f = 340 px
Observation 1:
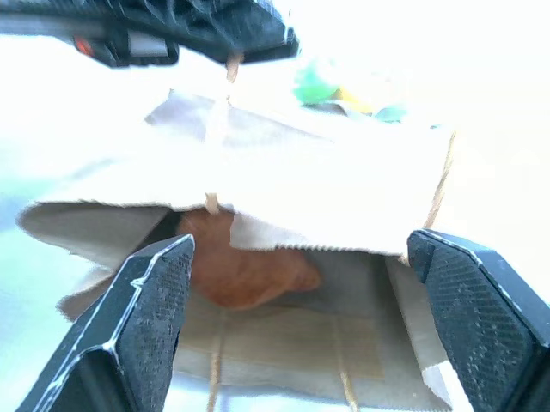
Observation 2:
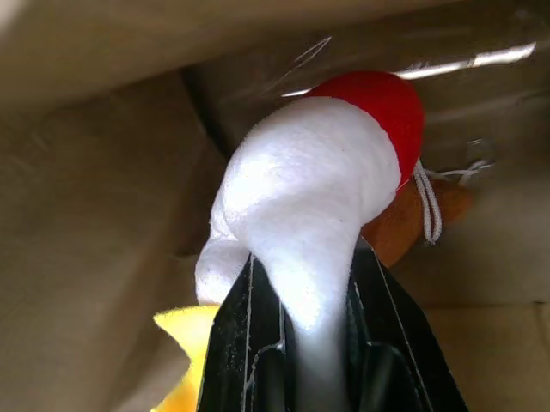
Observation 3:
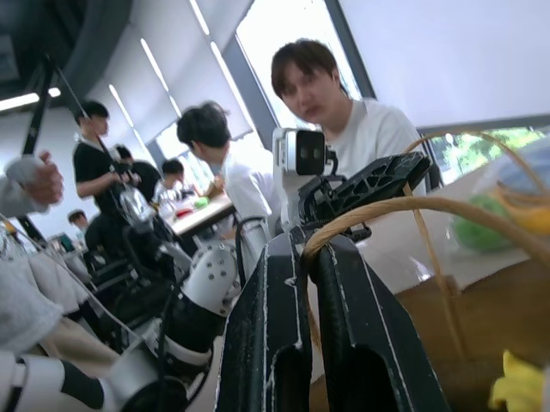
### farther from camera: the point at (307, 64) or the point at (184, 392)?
the point at (307, 64)

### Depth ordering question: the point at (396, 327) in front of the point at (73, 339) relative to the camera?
yep

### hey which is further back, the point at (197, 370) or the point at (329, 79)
the point at (329, 79)

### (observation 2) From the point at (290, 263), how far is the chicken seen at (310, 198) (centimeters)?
about 1.4 cm

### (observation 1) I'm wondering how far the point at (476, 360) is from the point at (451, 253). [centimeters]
about 2.4 cm

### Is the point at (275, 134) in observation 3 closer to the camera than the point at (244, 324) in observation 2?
nope

